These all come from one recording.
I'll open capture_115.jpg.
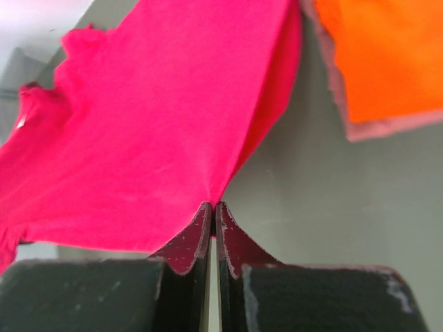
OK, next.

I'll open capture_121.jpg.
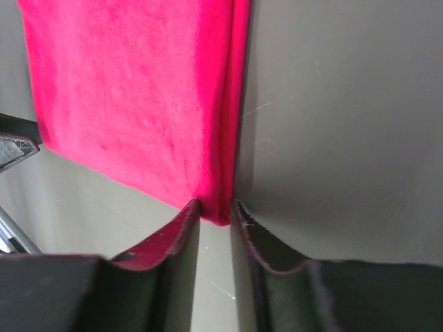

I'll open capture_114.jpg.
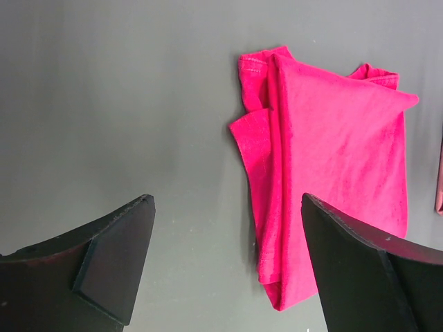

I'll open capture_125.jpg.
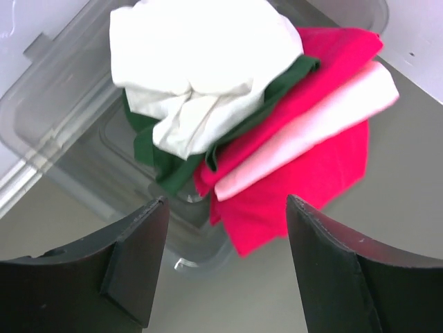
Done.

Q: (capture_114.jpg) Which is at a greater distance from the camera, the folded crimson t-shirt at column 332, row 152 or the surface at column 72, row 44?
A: the folded crimson t-shirt at column 332, row 152
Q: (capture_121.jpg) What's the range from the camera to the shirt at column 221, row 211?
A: about 14.6 centimeters
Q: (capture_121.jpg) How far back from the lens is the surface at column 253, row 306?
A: about 6.4 centimeters
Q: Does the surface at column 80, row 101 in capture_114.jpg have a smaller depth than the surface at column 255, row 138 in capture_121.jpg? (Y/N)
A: N
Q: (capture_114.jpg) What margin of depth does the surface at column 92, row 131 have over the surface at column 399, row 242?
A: about 8.7 centimeters
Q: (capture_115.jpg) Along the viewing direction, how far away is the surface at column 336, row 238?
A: about 28.6 centimeters
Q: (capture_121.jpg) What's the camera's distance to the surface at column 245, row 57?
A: about 12.3 centimeters
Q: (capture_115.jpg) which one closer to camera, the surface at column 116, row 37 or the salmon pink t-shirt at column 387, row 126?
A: the salmon pink t-shirt at column 387, row 126
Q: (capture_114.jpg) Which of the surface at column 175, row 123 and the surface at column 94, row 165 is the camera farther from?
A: the surface at column 175, row 123
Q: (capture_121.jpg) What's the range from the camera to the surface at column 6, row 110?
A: about 36.4 centimeters
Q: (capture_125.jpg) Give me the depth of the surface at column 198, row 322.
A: about 35.3 centimeters
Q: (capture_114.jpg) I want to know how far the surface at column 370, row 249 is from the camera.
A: about 7.6 centimeters
